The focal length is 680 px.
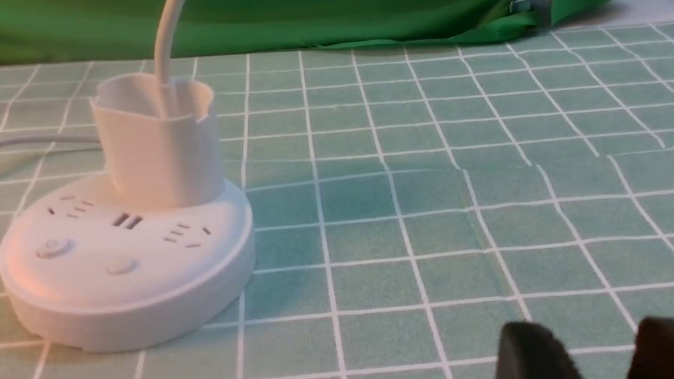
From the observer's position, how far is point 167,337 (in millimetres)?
344

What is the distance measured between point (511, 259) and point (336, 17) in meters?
0.329

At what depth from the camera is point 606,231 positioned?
403 millimetres

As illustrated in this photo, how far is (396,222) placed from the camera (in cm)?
41.8

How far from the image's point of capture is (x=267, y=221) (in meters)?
0.425

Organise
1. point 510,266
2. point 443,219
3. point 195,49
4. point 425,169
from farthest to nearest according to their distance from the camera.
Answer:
point 195,49
point 425,169
point 443,219
point 510,266

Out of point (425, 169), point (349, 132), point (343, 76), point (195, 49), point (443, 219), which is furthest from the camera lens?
point (195, 49)

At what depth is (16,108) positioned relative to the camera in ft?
1.845

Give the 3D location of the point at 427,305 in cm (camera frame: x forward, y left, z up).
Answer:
(35.9, -4.7, -6.1)

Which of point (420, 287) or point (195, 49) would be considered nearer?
point (420, 287)

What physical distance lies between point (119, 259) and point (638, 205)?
0.305 m

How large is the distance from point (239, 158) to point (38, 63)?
271mm

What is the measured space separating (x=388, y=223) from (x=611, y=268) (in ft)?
0.419

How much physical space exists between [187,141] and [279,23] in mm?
296

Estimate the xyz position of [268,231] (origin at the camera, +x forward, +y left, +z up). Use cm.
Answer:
(41.6, 4.1, -2.5)

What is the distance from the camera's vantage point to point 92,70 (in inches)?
24.28

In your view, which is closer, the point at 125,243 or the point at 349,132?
the point at 125,243

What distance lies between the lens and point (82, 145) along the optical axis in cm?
50.8

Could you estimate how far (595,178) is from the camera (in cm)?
44.8

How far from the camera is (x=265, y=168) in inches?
18.69

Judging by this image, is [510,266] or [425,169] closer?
[510,266]

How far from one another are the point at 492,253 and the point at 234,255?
146 millimetres

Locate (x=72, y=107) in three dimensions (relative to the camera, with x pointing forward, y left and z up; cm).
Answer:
(56.1, 21.5, 6.6)
